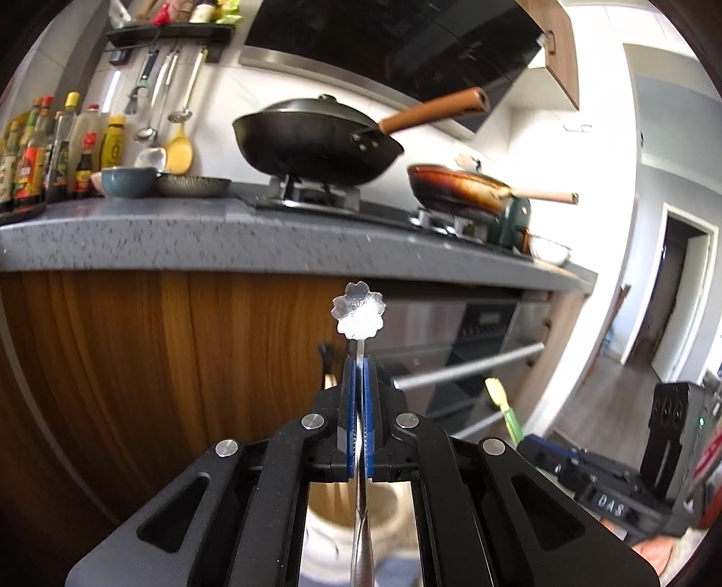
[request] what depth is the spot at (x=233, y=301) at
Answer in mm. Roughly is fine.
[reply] 257 mm
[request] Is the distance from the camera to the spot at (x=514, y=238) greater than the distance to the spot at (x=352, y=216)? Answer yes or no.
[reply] yes
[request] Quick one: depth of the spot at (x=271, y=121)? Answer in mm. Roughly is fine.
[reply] 362 mm
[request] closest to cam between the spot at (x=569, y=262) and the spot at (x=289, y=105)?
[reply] the spot at (x=289, y=105)
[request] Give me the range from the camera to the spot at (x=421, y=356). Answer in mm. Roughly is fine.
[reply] 428 mm
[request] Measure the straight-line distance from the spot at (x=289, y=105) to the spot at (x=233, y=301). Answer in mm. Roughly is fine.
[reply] 349 mm
